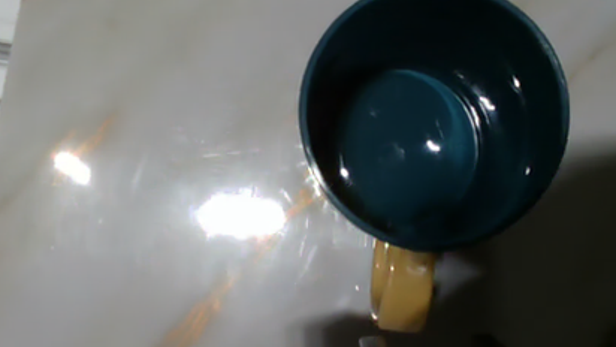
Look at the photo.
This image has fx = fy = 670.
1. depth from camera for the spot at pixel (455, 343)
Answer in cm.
30.1
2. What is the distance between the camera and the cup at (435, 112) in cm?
30.6
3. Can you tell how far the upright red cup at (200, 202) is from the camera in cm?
Not in this picture.
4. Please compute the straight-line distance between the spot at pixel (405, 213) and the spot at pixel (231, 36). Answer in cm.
11.3
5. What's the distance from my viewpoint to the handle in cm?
21.9
